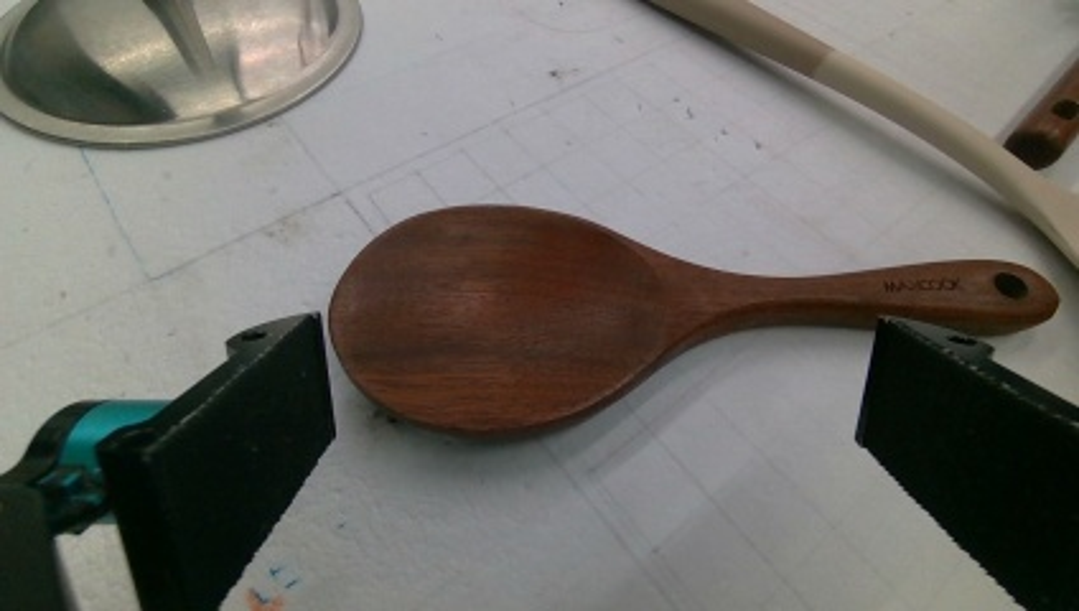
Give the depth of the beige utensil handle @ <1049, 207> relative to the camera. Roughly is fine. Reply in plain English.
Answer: The z-distance from the camera to the beige utensil handle @ <1049, 207> is 19 cm.
